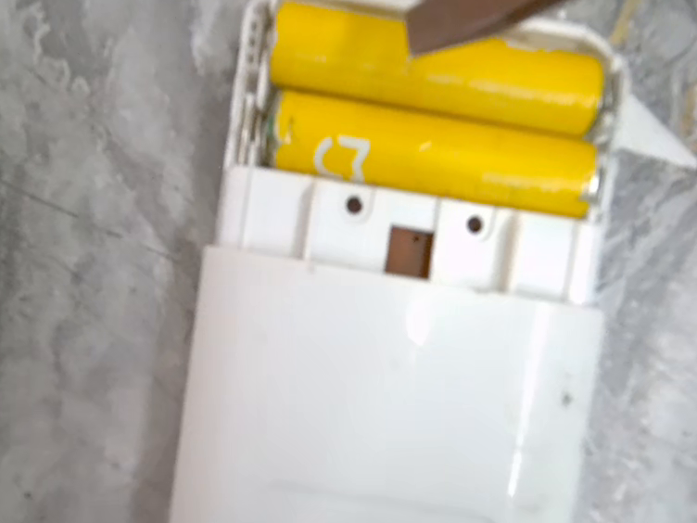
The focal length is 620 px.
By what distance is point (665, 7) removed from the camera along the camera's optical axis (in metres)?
0.095

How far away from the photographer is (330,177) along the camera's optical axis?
8.2 cm

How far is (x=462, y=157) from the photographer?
81mm

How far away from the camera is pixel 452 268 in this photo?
0.080 metres

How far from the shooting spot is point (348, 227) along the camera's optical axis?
3.16 inches

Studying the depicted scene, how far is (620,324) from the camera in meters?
0.095

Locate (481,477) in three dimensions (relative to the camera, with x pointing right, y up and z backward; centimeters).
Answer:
(1.6, -2.5, -7.7)

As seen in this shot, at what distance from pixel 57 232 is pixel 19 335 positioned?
16mm

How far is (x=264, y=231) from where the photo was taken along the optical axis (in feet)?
0.263

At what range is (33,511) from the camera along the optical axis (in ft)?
0.310

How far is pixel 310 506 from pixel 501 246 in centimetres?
3.9

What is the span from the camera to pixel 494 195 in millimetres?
82

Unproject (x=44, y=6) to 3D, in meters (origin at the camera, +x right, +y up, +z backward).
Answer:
(-0.046, 0.035, -0.095)

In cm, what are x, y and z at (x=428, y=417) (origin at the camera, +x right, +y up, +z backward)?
(1.0, -1.8, -7.7)

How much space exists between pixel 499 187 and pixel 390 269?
0.056ft

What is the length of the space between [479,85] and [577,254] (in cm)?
2.4

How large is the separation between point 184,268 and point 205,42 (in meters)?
0.032
